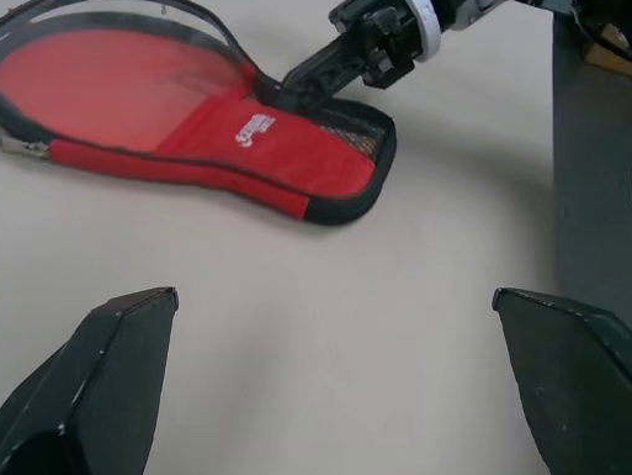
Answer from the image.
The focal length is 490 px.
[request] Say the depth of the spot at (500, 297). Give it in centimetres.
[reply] About 10.5 centimetres
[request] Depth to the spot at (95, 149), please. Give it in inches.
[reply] About 10.4 inches
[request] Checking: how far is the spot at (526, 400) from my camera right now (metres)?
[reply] About 0.090 metres
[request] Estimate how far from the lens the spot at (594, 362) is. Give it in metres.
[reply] About 0.071 metres
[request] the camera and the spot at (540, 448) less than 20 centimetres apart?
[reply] Yep
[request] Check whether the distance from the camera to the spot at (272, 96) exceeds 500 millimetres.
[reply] Nope
